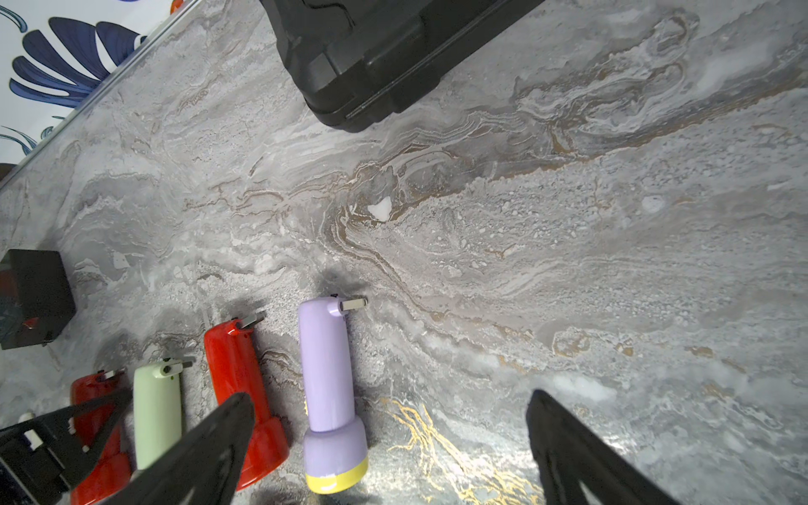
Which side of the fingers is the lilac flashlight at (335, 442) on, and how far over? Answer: left by 4.1cm
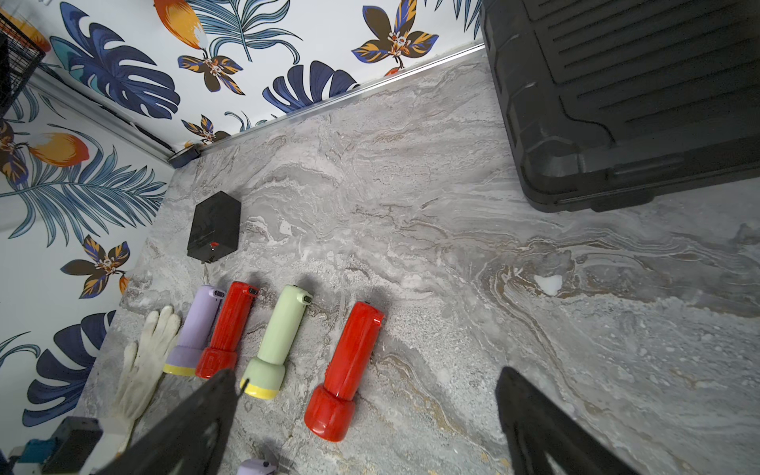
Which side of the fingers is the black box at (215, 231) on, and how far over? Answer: left by 25.8cm
